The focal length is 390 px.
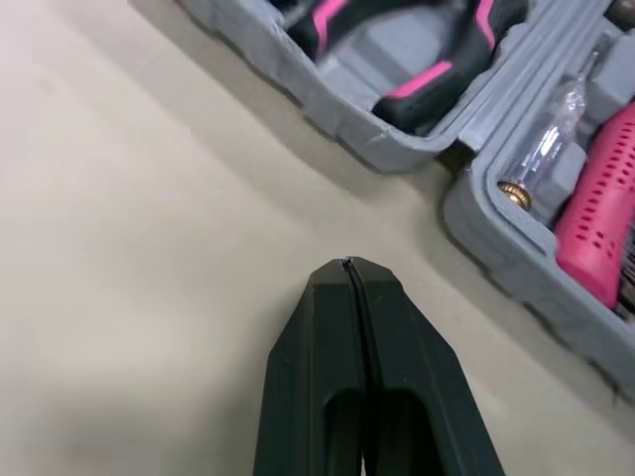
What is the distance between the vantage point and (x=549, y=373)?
11.5 centimetres

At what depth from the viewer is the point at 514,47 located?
138mm

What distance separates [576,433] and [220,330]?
107 millimetres

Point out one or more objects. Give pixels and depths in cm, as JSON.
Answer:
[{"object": "case wall", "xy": [328, 109], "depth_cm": 10.6}]

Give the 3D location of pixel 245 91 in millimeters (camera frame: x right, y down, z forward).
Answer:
(-22, -46, 120)

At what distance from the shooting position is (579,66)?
0.15 metres

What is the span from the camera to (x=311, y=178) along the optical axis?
0.12m

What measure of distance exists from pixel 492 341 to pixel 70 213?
120 millimetres

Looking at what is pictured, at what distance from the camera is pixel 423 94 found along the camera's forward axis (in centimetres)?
11.2

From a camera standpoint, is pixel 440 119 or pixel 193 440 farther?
pixel 440 119

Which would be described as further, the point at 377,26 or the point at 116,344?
the point at 377,26

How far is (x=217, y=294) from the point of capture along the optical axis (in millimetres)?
97

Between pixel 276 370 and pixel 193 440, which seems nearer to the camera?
pixel 276 370

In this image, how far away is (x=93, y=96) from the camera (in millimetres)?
107

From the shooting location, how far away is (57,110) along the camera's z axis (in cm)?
10.2

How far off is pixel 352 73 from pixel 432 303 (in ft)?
0.25

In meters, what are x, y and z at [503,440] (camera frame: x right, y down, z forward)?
(0.051, 0.055, 0.104)

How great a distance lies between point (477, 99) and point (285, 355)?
0.335 ft
